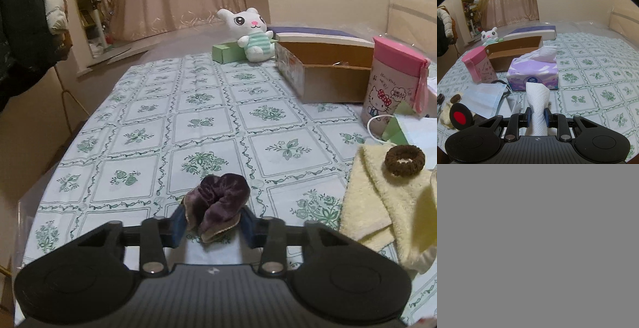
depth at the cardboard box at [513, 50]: 49.0cm
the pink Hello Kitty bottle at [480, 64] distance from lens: 24.4cm
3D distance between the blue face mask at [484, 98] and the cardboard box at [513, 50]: 36.3cm
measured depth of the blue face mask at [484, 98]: 21.2cm
